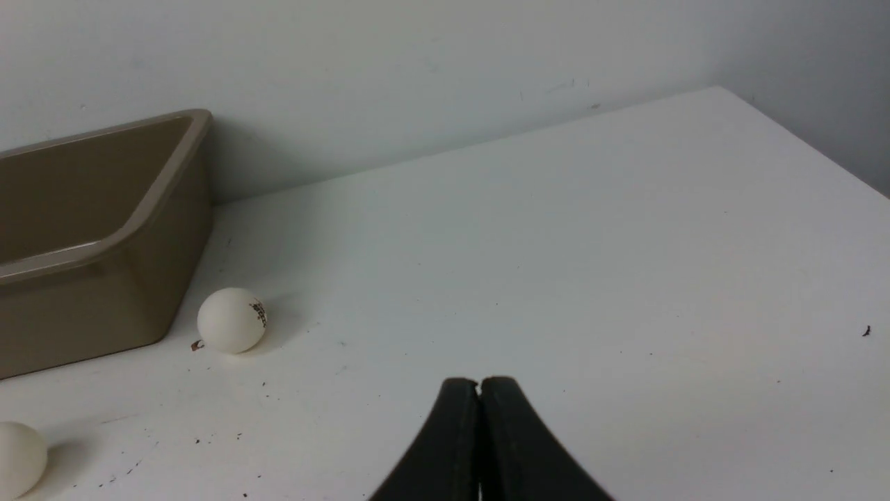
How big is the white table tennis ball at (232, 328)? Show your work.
Real span ≈ 4.0 cm
Endpoints: (232, 288), (232, 353)
Span in the image = 353 - 288 = 65 px
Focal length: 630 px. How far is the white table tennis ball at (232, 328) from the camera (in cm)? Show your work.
Distance from the camera = focal length × real span / span in the image = 630 × 4.0 / 65 = 38.8 cm
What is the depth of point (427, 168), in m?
0.56
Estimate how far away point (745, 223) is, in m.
0.41
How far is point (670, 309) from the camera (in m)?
0.36
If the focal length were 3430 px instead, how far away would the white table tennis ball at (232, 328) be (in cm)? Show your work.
Distance from the camera = focal length × real span / span in the image = 3430 × 4.0 / 65 = 211.1 cm
